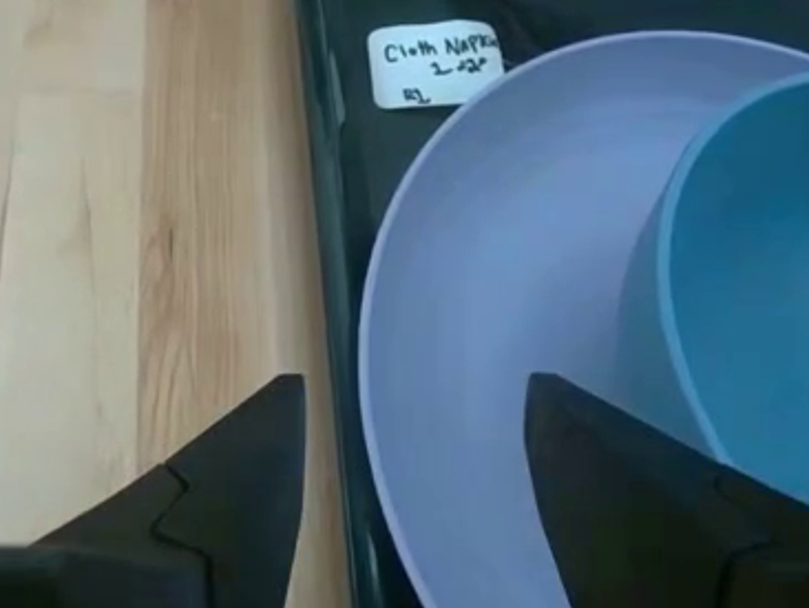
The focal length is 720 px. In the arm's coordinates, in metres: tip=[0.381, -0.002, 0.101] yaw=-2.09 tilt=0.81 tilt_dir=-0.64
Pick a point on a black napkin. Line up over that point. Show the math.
Black napkin: pixel (611, 9)
Going straight down, the gripper lands at: (343, 492)
Offset right in the image ≈ 0.112 m
Offset up in the image ≈ 0.197 m
Image right, in the arm's axes = (cos(yaw), sin(yaw)) = (cos(-2.09), sin(-2.09)) = (-0.496, -0.868)
Image up, in the arm's axes = (-sin(yaw), cos(yaw)) = (0.868, -0.496)
Move = offset right * image right + offset up * image up = 0.112 * (-0.496, -0.868) + 0.197 * (0.868, -0.496) = (0.115, -0.195) m
New position = tip + move = (0.381, -0.002) + (0.115, -0.195) = (0.496, -0.197) m
Length of the move = sqrt(0.115^2 + (-0.195)^2) = 0.226 m
Lined up to begin with (within 0.02 m)? 0.226 >= 0.02, so no
